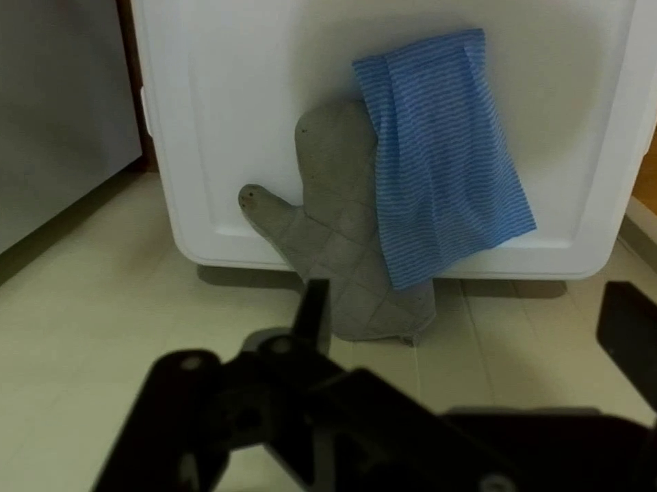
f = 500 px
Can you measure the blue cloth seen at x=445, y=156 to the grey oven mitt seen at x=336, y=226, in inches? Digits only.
5.8
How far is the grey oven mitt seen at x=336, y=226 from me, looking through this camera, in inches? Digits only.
23.3
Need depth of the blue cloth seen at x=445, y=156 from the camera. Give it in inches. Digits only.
21.8
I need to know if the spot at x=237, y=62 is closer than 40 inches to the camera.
yes
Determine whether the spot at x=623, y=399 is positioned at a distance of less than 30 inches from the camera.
yes
